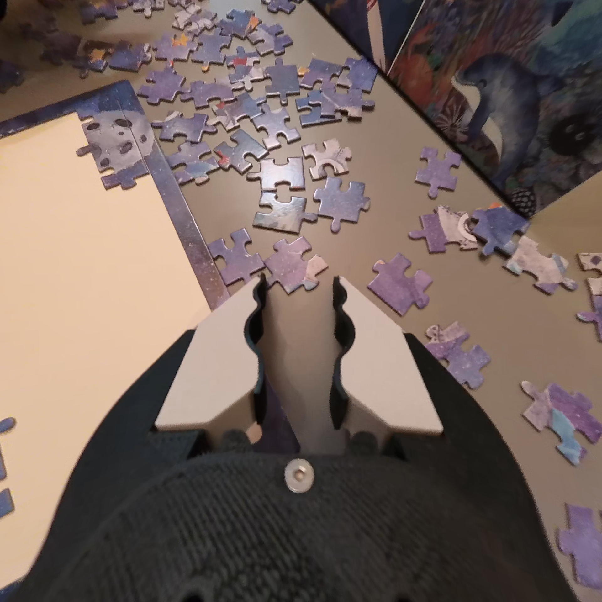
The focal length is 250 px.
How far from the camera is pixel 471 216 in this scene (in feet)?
0.550

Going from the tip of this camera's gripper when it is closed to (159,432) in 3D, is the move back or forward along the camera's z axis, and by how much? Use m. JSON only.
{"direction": "back", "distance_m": 0.091}

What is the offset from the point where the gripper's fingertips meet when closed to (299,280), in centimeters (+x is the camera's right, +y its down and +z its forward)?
(-0.1, 0.2, 0.4)

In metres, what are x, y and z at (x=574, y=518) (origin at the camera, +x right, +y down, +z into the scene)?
(0.131, 0.105, 0.121)

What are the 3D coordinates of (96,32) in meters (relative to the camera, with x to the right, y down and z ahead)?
(-0.178, -0.234, 0.220)

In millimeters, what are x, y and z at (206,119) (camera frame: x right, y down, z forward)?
(-72, -138, 193)

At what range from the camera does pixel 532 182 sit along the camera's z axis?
0.155m

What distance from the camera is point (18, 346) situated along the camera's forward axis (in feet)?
0.480

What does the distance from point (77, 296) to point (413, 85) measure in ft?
0.893

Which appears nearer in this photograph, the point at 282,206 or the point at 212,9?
the point at 282,206

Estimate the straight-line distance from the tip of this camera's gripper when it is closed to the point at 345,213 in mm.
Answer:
56

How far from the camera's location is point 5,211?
0.171m

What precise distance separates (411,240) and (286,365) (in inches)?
4.43

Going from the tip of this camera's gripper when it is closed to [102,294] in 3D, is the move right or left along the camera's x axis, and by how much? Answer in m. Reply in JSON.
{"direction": "left", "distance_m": 0.121}

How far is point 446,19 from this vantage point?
0.521 ft

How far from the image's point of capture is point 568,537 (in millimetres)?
119

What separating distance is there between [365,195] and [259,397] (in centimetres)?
15.4

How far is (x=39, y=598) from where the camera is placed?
0.128 ft

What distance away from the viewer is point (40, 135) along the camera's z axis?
0.189 meters

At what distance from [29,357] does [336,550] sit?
0.629ft

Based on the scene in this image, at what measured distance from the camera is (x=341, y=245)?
164 millimetres

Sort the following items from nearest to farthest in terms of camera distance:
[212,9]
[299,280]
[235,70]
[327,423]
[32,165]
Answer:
[327,423] < [299,280] < [32,165] < [235,70] < [212,9]

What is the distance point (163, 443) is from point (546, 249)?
0.224 meters

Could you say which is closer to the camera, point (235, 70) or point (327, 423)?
point (327, 423)

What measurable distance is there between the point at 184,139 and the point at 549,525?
31.5 centimetres

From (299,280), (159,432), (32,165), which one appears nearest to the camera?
(159,432)

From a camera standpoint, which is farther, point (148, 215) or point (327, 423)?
point (148, 215)
